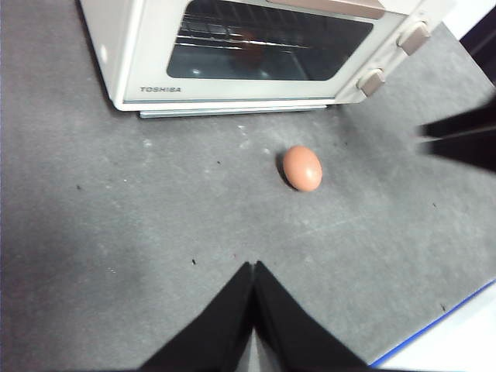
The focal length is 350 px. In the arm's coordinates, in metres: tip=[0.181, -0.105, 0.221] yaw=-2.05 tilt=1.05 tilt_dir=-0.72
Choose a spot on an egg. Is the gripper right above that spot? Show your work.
Egg: pixel (302, 167)
Spot straight below the gripper: below the picture
Gap right in the picture ~ 0.129 m
Gap up in the picture ~ 0.217 m
Picture right, in the arm's axes = (cos(yaw), sin(yaw)) = (cos(-2.05), sin(-2.05)) = (-0.461, -0.887)
Picture up, in the arm's axes = (-sin(yaw), cos(yaw)) = (0.887, -0.461)
Move = gap right * picture right + gap up * picture up = 0.129 * (-0.461, -0.887) + 0.217 * (0.887, -0.461) = (0.133, -0.214) m
Goal = tip + move = (0.181, -0.105) + (0.133, -0.214) = (0.314, -0.319) m
Length of the move = sqrt(0.133**2 + (-0.214)**2) = 0.252 m
Lined up (within 0.02 m)? 0.252 >= 0.02, so no
